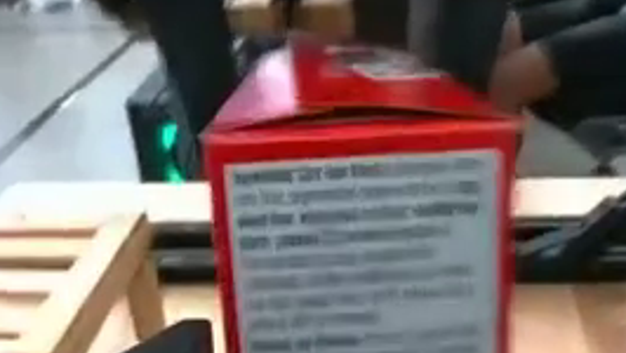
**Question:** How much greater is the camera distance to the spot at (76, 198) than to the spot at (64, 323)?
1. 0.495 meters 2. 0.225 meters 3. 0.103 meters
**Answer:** 1

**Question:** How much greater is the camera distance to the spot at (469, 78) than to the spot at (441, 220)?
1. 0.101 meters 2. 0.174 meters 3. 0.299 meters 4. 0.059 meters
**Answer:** 4

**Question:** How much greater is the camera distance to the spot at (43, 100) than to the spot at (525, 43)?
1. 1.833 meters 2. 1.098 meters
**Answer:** 1

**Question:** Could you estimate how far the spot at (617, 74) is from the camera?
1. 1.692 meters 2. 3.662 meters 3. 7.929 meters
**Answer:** 1

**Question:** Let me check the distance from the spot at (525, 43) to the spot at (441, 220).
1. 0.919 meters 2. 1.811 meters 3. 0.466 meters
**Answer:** 2

